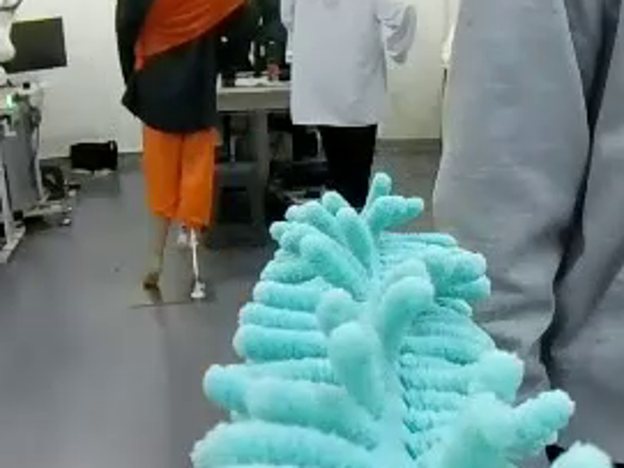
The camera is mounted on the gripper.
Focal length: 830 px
[INFO] the spot at pixel (521, 326) camera depth (feet): 2.2
[INFO] the spot at pixel (81, 109) camera depth (feet): 22.4
[INFO] the spot at pixel (613, 342) camera depth (feet): 2.1
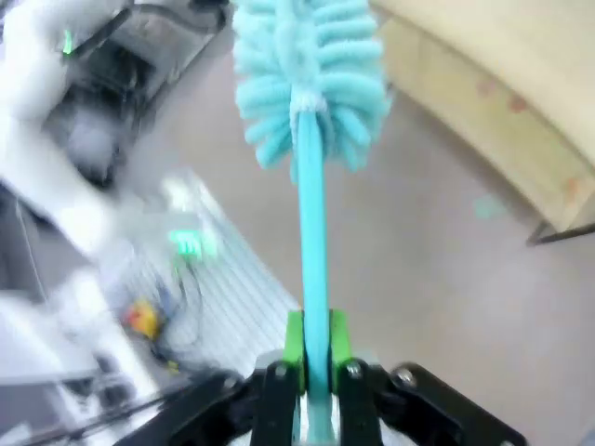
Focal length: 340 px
[INFO] the spot at pixel (438, 144) camera depth (feet): 1.7
[INFO] the spot at pixel (251, 386) camera depth (feet): 0.3
[INFO] the spot at pixel (338, 340) camera depth (feet): 0.4
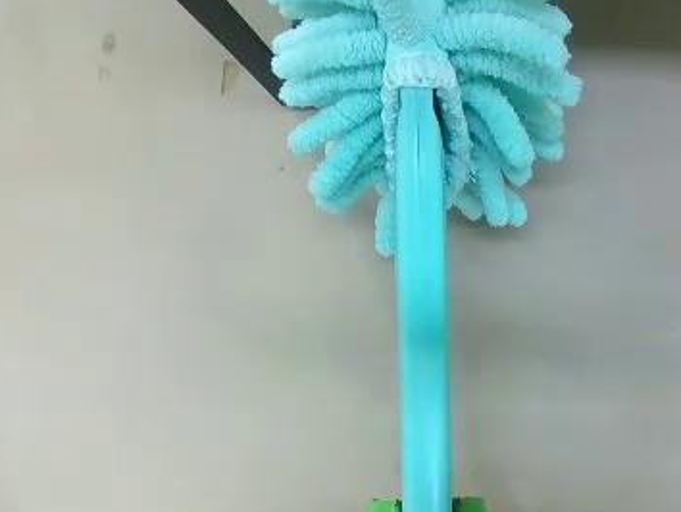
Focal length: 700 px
[INFO] the spot at pixel (578, 418) camera depth (feet): 0.6
[INFO] the spot at pixel (326, 301) camera depth (feet): 0.7
[INFO] the spot at pixel (574, 382) camera depth (feet): 0.6
